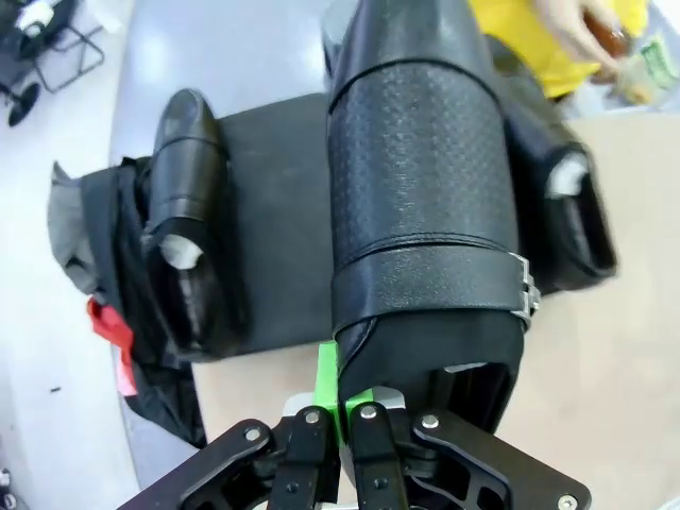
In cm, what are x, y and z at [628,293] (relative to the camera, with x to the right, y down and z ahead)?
(38.1, 4.3, 41.3)

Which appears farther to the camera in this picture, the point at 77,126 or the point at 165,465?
the point at 77,126

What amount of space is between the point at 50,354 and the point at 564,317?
2006 mm

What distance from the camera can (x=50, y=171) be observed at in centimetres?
166.3

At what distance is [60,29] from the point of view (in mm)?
1432

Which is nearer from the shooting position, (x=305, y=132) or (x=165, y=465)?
(x=305, y=132)

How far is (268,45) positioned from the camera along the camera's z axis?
63.93 inches

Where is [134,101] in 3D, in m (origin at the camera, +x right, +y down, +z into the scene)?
(-1.069, -0.822, 1.666)

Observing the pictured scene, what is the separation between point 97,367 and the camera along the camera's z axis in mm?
1397

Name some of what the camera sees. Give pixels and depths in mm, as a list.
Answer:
- carried shoe (425,192): 120 mm

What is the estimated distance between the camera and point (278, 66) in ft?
5.216

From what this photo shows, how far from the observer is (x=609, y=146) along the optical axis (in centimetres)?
45.6

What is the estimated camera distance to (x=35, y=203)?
1.638 m

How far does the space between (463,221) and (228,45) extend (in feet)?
6.437

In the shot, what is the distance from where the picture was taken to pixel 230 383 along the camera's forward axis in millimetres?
446

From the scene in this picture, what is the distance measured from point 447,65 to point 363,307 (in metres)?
0.095

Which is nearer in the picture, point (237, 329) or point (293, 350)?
point (237, 329)

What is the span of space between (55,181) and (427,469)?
90.9 cm
